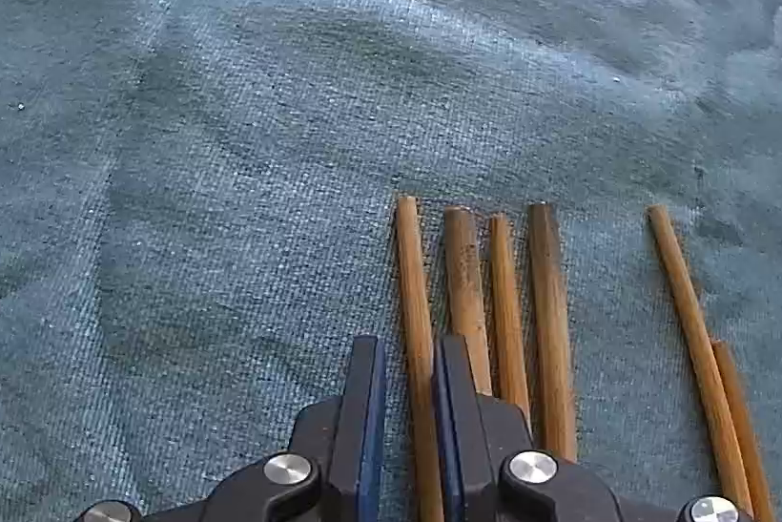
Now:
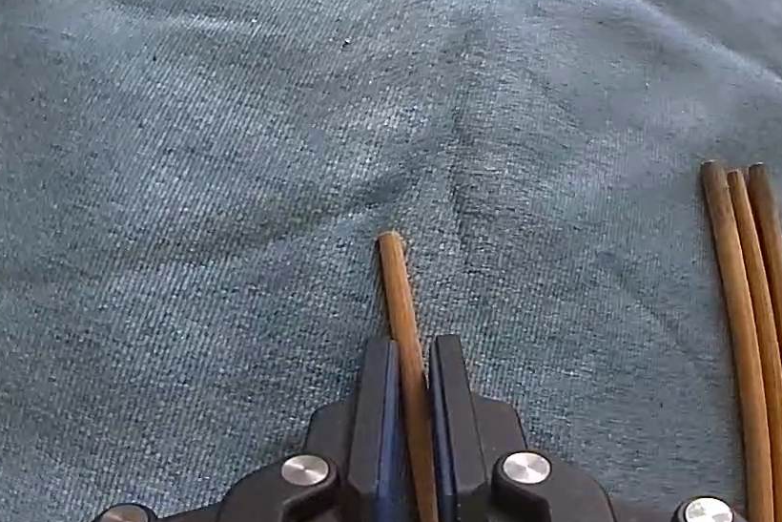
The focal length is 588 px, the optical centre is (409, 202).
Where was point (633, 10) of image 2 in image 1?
[383, 11]
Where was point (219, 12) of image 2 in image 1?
out of view
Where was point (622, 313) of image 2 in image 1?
[281, 413]
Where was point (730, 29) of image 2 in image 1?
[546, 17]
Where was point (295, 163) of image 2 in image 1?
out of view
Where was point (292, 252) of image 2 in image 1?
out of view
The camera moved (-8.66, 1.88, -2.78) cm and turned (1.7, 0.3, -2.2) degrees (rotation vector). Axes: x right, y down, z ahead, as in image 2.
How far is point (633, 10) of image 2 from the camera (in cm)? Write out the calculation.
Match in image 1: (383, 11)
Lens distortion: too large to triangulate
Depth by eye ≈ 19.4 cm
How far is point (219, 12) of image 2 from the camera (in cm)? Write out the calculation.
Match in image 1: out of view, so can't triangulate
Depth by eye ≈ 15.1 cm
